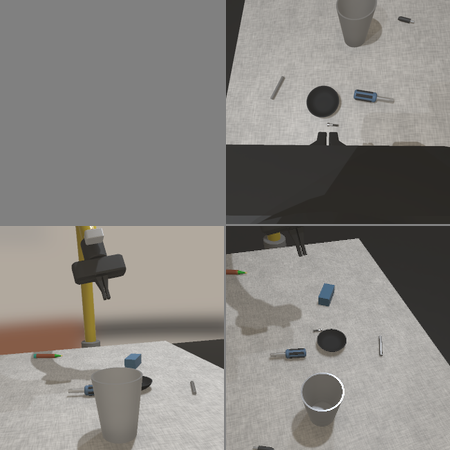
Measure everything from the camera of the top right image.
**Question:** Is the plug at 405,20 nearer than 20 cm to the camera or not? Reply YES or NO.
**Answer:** NO.

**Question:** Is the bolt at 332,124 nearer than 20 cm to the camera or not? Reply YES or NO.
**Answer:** NO.

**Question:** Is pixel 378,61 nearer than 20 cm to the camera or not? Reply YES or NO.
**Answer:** NO.

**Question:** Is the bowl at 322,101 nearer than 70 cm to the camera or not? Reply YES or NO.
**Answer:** YES.

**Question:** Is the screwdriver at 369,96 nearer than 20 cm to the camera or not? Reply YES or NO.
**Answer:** NO.

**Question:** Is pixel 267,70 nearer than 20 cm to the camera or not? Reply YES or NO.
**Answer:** NO.

